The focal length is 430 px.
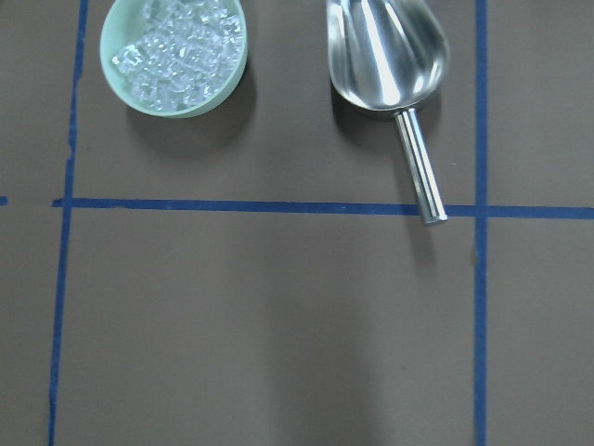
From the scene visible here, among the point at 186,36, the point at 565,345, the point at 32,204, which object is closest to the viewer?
the point at 565,345

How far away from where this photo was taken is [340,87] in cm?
36.4

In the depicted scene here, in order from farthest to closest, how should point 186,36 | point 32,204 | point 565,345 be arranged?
point 32,204
point 186,36
point 565,345

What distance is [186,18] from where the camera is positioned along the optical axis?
39.3 centimetres

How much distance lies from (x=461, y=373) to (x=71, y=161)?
0.425 meters

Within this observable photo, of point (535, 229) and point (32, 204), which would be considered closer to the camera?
point (535, 229)

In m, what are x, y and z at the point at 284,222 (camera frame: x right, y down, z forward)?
(-0.013, 0.001, 0.399)

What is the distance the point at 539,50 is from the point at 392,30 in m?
0.129

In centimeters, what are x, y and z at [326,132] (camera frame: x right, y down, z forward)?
(2.6, -8.3, 39.9)

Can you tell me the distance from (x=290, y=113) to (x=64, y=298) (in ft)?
0.954

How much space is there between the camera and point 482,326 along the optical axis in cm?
36.3

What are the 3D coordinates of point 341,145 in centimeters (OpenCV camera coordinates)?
(4.0, -7.0, 39.6)

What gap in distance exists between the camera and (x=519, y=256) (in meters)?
0.363

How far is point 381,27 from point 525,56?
128 mm

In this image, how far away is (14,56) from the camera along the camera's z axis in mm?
464

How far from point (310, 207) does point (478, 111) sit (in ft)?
0.560

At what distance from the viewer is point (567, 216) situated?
1.177 ft

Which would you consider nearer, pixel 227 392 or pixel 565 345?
pixel 565 345

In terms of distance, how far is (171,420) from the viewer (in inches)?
15.87

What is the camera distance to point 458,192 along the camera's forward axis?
37.5 cm

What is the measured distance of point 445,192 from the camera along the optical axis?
0.377m

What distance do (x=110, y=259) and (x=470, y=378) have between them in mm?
350

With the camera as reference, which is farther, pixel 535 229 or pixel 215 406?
pixel 215 406
